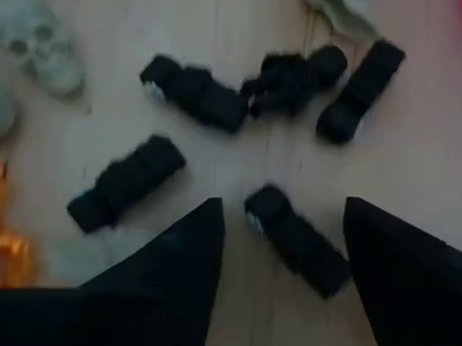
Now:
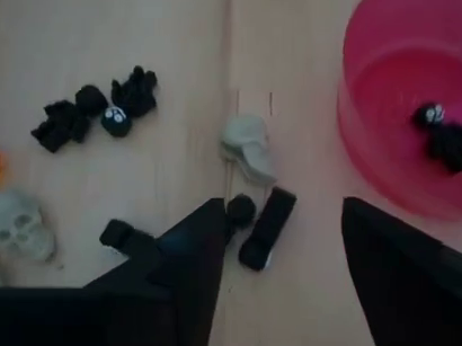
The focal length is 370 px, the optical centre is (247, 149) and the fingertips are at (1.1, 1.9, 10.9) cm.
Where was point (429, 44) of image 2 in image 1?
out of view
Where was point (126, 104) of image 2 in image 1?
out of view
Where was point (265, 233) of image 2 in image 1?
[360, 92]
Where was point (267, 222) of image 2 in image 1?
[366, 78]
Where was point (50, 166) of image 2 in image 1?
out of view
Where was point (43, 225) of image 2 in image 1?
[70, 51]
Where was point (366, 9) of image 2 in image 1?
out of view
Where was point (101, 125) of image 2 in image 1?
out of view
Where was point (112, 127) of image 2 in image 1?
out of view
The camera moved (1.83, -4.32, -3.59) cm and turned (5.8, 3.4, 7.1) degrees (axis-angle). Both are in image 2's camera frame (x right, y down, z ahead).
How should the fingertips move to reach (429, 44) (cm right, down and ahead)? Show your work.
In image 1: out of view, so can't triangulate
Depth ≈ 19.5 cm
Right of the camera = (x − centre x) × depth / focal length = (429 − 247) × 19.5 / 370 = 9.6 cm
Down from the camera = (y − centre y) × depth / focal length = (44 − 149) × 19.5 / 370 = -5.5 cm
Offset = (right, down, depth) − fingertips = (9.6, -5.5, 19.5) − (1.1, 1.9, 10.9) = (8.5, -7.4, 8.6) cm
Between the fingers? no
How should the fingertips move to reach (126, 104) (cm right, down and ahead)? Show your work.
In image 1: out of view, so can't triangulate
Depth ≈ 16.9 cm
Right of the camera = (x − centre x) × depth / focal length = (126 − 247) × 16.9 / 370 = -5.5 cm
Down from the camera = (y − centre y) × depth / focal length = (104 − 149) × 16.9 / 370 = -2.1 cm
Offset = (right, down, depth) − fingertips = (-5.5, -2.1, 16.9) − (1.1, 1.9, 10.9) = (-6.6, -4.0, 6.0) cm
Between the fingers? no
